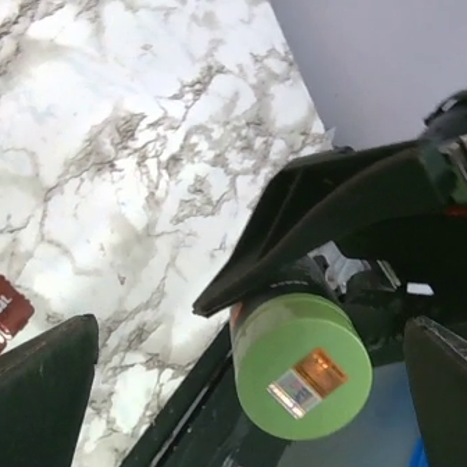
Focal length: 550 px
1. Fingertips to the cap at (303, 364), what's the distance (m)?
The cap at (303, 364) is located 0.050 metres from the end effector's fingertips.
